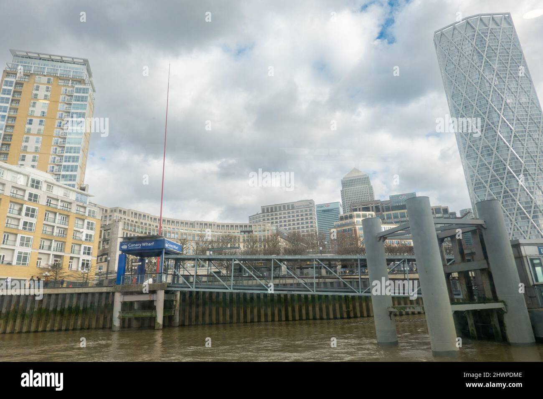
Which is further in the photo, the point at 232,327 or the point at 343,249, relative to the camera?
the point at 343,249

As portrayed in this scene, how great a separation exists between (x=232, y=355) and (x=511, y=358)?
40.0 ft

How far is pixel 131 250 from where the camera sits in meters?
33.8

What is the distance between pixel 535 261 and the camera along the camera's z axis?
661 inches

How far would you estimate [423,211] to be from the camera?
14719 millimetres

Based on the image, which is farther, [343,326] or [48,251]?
[48,251]

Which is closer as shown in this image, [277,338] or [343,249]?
[277,338]

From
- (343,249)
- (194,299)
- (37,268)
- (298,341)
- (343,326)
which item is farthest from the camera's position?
(343,249)

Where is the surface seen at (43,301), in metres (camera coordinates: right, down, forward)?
(-23.51, 10.56, 33.00)

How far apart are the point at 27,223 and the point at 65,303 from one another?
30104mm

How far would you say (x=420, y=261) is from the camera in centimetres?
1443

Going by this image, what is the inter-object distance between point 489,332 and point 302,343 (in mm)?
10444

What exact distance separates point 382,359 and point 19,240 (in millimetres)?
60546

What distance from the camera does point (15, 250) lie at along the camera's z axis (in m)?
52.0

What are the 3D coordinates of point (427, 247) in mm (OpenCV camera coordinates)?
(6976, 2163, 14367)

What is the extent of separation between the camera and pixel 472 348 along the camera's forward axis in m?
15.7

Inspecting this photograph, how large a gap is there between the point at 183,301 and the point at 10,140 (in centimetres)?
7503

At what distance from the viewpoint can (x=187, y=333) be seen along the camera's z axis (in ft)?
90.1

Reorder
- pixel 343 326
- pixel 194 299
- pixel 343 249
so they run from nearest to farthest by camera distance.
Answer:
pixel 343 326 → pixel 194 299 → pixel 343 249

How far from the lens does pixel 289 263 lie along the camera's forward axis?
55.3 metres

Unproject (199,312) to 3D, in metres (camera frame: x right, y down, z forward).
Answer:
(-8.23, 12.84, 36.41)

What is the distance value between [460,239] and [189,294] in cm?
2844

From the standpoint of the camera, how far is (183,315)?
3550cm
